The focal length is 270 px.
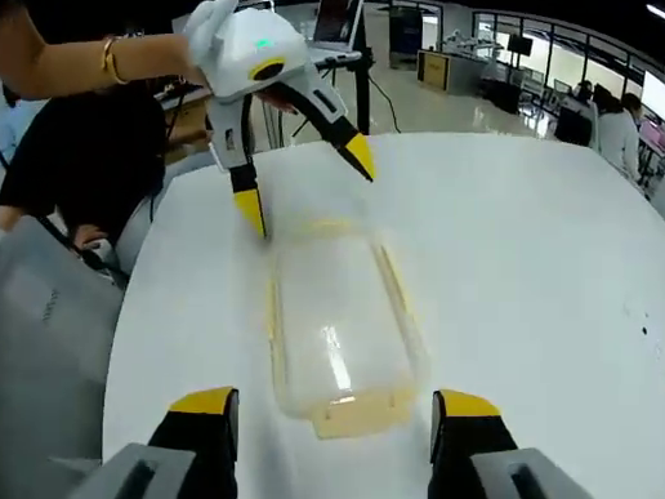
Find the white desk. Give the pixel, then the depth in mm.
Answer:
(536, 266), 235 mm

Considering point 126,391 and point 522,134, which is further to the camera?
point 522,134

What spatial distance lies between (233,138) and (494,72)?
5.14 metres

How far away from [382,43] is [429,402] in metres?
6.08

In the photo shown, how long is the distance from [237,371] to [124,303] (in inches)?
6.71

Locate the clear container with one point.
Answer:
(338, 332)

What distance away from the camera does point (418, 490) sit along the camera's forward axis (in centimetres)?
11.4

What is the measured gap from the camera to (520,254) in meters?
0.25

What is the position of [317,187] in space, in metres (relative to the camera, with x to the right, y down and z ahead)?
(-0.019, -0.082, 0.352)

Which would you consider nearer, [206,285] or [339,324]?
[339,324]

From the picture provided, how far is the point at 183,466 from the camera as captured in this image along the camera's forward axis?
0.156 feet

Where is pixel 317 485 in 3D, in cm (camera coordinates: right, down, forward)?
(-1.0, 14.8, 12.3)

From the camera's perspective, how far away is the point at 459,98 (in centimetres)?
341.2

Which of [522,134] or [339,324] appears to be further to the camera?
[522,134]

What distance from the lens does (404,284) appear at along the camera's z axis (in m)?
0.23

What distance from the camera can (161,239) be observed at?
304mm

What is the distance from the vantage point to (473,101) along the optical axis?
3.40m

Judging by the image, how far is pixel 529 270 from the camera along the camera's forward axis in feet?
0.76

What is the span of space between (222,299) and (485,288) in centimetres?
24.4
